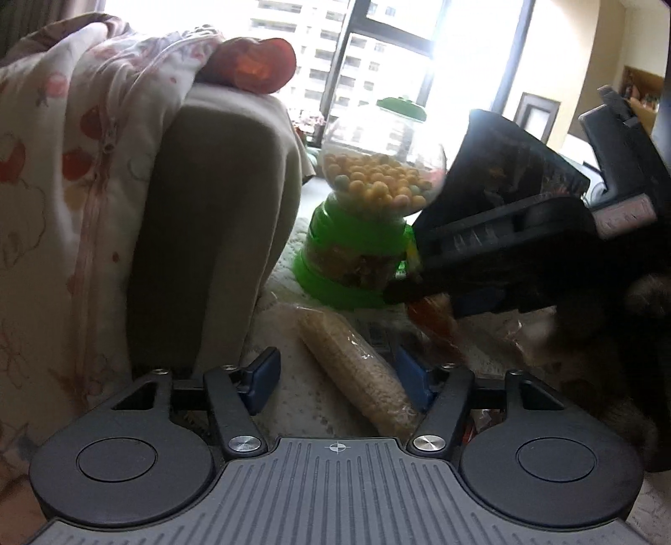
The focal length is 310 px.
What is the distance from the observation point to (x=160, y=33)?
169 mm

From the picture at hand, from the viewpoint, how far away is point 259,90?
25.6 cm

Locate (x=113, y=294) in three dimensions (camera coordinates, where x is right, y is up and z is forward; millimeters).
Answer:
(-115, -10, 132)

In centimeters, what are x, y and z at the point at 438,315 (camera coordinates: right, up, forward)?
(7.1, -2.8, 20.8)

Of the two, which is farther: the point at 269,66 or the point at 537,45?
the point at 537,45

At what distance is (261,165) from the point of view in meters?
0.170

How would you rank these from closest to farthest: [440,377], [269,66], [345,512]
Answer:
[345,512] < [440,377] < [269,66]

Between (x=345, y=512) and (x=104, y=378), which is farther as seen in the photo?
(x=104, y=378)

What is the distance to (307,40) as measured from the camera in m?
1.729

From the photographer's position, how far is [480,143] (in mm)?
203

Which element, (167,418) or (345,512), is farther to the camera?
(167,418)

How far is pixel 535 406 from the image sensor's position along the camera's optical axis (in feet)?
0.242

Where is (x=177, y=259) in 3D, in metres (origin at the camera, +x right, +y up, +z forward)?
(-0.093, 0.009, 0.167)

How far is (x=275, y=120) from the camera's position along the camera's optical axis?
0.614ft

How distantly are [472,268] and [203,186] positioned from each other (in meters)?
0.151

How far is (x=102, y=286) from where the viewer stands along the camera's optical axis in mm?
124

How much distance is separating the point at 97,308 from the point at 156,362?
0.211ft

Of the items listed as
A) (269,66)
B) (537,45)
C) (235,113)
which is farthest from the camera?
(537,45)

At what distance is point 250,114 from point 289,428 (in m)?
0.178

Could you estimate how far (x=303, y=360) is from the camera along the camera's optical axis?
17.5 cm

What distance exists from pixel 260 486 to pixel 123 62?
0.221m

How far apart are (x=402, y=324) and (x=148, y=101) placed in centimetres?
22.4

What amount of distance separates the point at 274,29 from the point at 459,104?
152.8 cm
